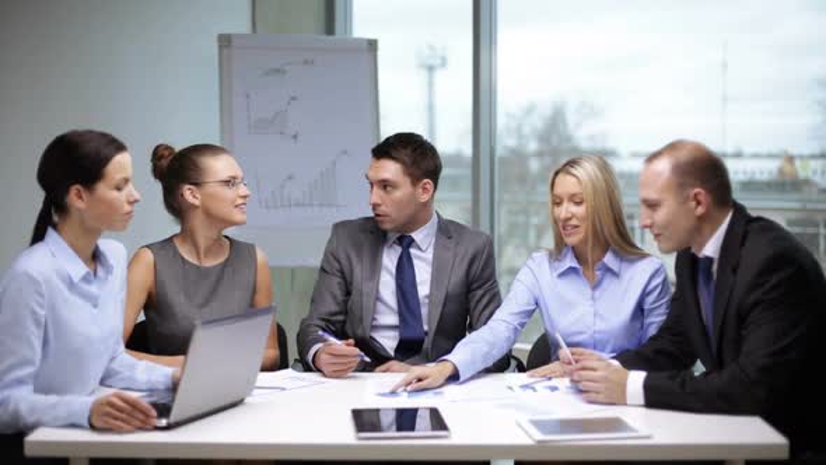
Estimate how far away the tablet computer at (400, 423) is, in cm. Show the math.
Endpoints: (353, 424), (446, 422)
Real size ≈ 22.1 cm
Size in the image = √((446 − 353)² + (424 − 422)²) = 93 px
Focal length ≈ 930 px
Distance = focal length × real size ÷ size in the image = 930 × 22.1 ÷ 93 = 221.0 cm
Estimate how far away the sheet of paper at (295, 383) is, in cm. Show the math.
Endpoints: (252, 391), (328, 380)
Real size ≈ 22.5 cm
Size in the image = √((328 − 252)² + (391 − 380)²) = 77 px
Distance = focal length × real size ÷ size in the image = 930 × 22.5 ÷ 77 = 271.8 cm
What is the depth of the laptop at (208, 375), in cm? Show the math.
Endpoints: (272, 307), (157, 427)
Real size ≈ 40.3 cm
Size in the image = √((272 − 157)² + (427 − 307)²) = 166 px
Distance = focal length × real size ÷ size in the image = 930 × 40.3 ÷ 166 = 225.8 cm
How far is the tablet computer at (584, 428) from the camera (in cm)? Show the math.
Endpoints: (524, 431), (639, 428)
Real size ≈ 26.8 cm
Size in the image = √((639 − 524)² + (431 − 428)²) = 115 px
Distance = focal length × real size ÷ size in the image = 930 × 26.8 ÷ 115 = 216.7 cm
